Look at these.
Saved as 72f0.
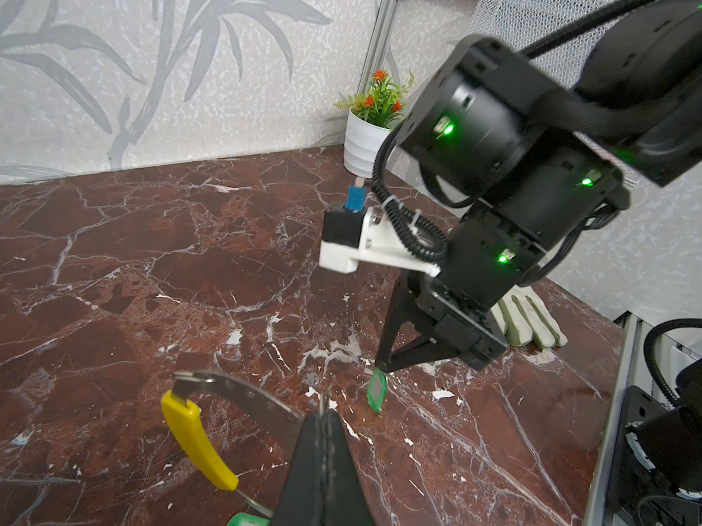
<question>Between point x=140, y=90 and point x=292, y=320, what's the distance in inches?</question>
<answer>17in</answer>
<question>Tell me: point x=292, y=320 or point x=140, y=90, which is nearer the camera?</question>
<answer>point x=292, y=320</answer>
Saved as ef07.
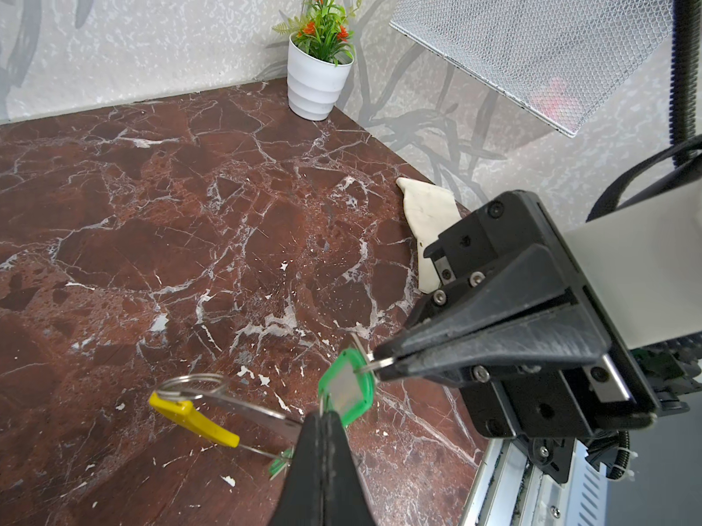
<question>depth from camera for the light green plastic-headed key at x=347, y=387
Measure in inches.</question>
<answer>4in</answer>
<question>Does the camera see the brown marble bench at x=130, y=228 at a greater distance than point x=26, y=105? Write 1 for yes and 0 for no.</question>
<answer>0</answer>
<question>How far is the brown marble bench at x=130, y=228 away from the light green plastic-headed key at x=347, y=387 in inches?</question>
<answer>14in</answer>
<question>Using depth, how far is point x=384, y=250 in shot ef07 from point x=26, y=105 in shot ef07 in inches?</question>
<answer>23in</answer>
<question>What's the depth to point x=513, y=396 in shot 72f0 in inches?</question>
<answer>15in</answer>
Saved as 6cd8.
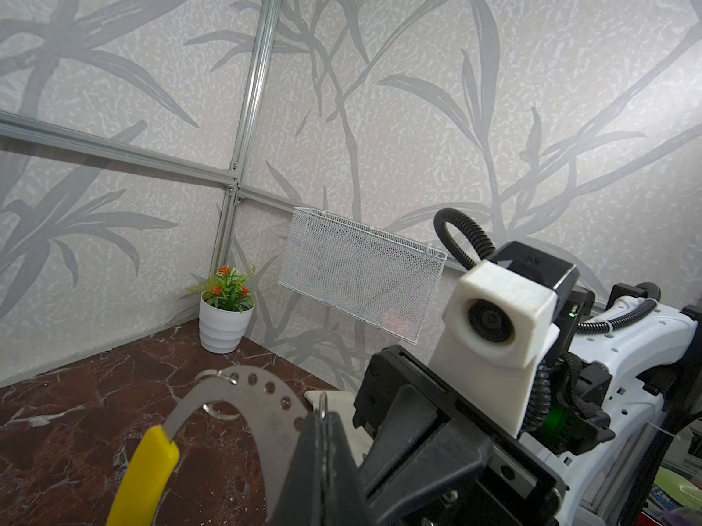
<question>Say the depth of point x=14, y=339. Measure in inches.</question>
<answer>18in</answer>
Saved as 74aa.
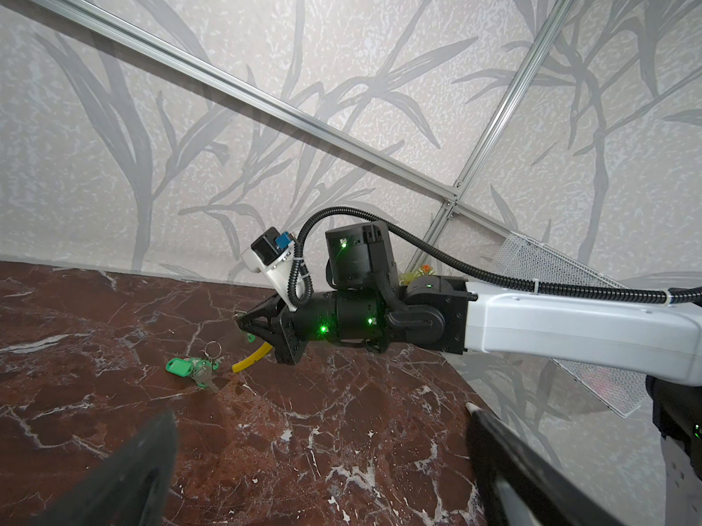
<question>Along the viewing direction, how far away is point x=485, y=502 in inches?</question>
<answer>4in</answer>
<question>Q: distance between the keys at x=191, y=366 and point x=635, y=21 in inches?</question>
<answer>45in</answer>
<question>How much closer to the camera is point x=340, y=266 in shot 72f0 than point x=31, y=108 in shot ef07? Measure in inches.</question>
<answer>7in</answer>
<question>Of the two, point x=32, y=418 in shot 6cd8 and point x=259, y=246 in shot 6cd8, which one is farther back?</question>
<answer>point x=259, y=246 in shot 6cd8</answer>
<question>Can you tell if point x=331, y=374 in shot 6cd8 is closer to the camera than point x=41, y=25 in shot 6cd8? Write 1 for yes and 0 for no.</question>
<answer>0</answer>
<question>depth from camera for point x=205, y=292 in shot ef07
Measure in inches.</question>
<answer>13in</answer>
